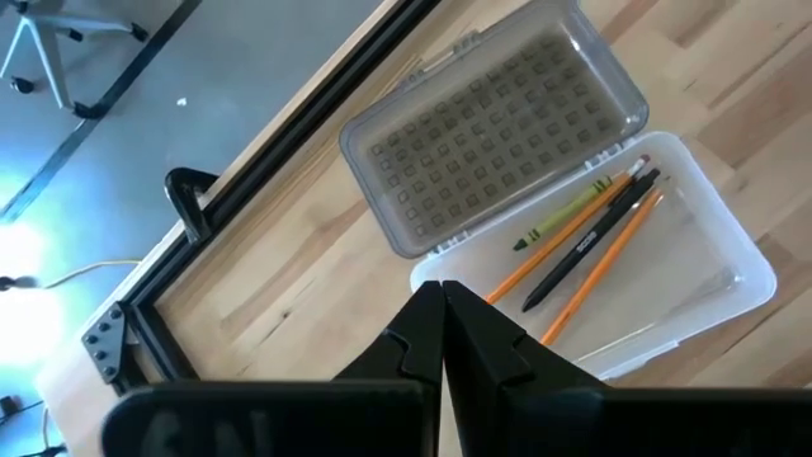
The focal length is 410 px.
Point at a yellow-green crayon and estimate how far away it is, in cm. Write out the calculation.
Pixel: (599, 185)
Edges: (514, 250), (610, 178)
Span in pixels = √((610 - 514)² + (250 - 178)²) = 120 px
True span ≈ 9.3 cm
Distance from the camera = focal length × true span / span in pixels = 410 × 9.3 / 120 = 31.8 cm
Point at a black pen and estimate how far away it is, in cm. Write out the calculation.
Pixel: (641, 185)
Edges: (522, 309), (657, 170)
Span in pixels = √((657 - 522)² + (309 - 170)²) = 194 px
True span ≈ 15.0 cm
Distance from the camera = focal length × true span / span in pixels = 410 × 15.0 / 194 = 31.7 cm
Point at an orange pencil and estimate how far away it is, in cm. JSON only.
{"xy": [599, 272], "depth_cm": 31.8}
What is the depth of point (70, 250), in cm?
163.1
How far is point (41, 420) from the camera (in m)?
1.571
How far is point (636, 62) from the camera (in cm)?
32.7
